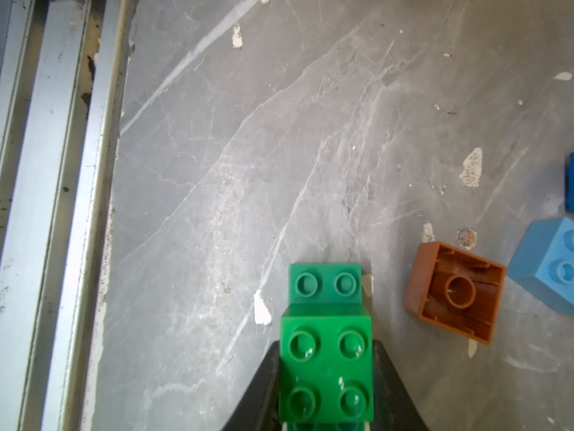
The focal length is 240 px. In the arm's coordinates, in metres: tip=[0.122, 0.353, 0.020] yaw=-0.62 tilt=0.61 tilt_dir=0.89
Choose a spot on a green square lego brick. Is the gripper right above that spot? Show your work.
Green square lego brick: pixel (327, 392)
Spot straight below the gripper: (323, 355)
Offset right in the picture ≈ 0.001 m
Offset up in the picture ≈ -0.004 m
Picture right, in the arm's axes = (cos(yaw), sin(yaw)) = (cos(-0.62), sin(-0.62)) = (0.814, -0.581)
Picture up, in the arm's axes = (-sin(yaw), cos(yaw)) = (0.581, 0.814)
Move = offset right × picture right + offset up × picture up = 0.001 × (0.814, -0.581) + (-0.004) × (0.581, 0.814) = (-0.002, -0.004) m
Target = tip + move = (0.122, 0.353) + (-0.002, -0.004) = (0.120, 0.349) m
Length of the move = √((-0.002)² + (-0.004)²) = 0.004 m
Lined up (within 0.02 m)? 0.004 < 0.02, so yes
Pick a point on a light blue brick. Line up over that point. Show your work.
Light blue brick: pixel (564, 265)
Spot straight below the gripper: (323, 355)
Offset right in the picture ≈ 0.099 m
Offset up in the picture ≈ 0.032 m
Picture right, in the arm's axes = (cos(yaw), sin(yaw)) = (cos(-0.62), sin(-0.62)) = (0.814, -0.581)
Picture up, in the arm's axes = (-sin(yaw), cos(yaw)) = (0.581, 0.814)
Move = offset right × picture right + offset up × picture up = 0.099 × (0.814, -0.581) + 0.032 × (0.581, 0.814) = (0.099, -0.031) m
Target = tip + move = (0.122, 0.353) + (0.099, -0.031) = (0.221, 0.322) m
Length of the move = √(0.099² + (-0.031)²) = 0.104 m
Already lined up (within 0.02 m)? 0.104 ≥ 0.02, so no
